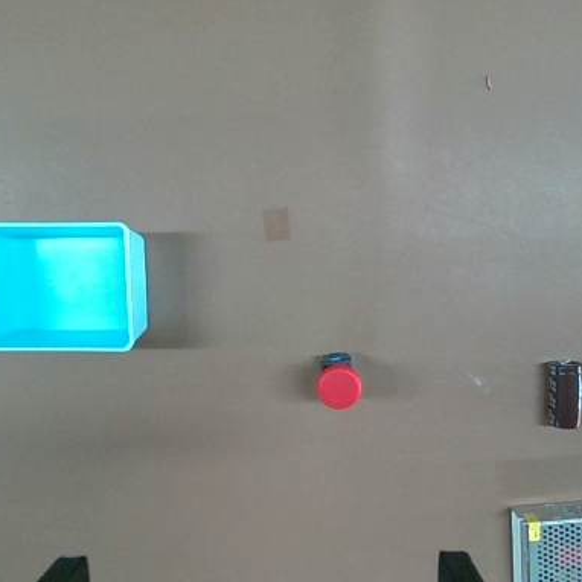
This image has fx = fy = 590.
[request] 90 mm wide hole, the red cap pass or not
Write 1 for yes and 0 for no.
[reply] 1
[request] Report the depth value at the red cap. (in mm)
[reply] 501
